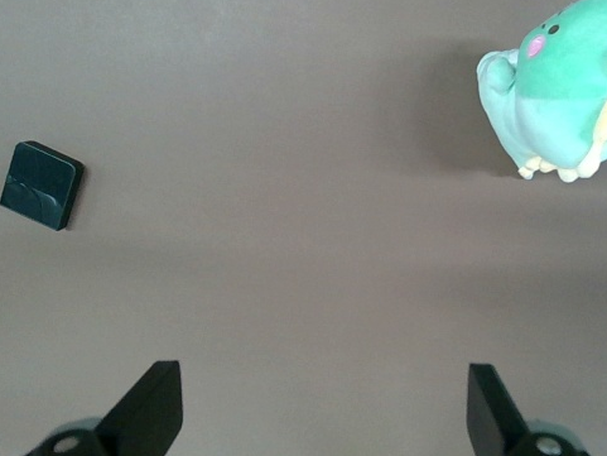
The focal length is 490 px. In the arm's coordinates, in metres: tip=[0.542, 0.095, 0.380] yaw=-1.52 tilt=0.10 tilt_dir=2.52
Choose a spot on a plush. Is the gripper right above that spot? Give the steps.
Plush: at (567, 97)
Where the gripper would land: (369, 184)
Error right in the picture ≈ 0.148 m
Error up in the picture ≈ 0.091 m
Picture right, in the arm's axes = (cos(yaw), sin(yaw)) = (cos(-1.52), sin(-1.52)) = (0.051, -0.999)
Picture up, in the arm's axes = (-sin(yaw), cos(yaw)) = (0.999, 0.051)
Move = error right × picture right + error up × picture up = 0.148 × (0.051, -0.999) + 0.091 × (0.999, 0.051) = (0.098, -0.143) m
Target = tip + move = (0.542, 0.095) + (0.098, -0.143) = (0.640, -0.048) m
Length of the move = √(0.098² + (-0.143)²) = 0.173 m
Lined up (within 0.02 m)? 0.173 ≥ 0.02, so no
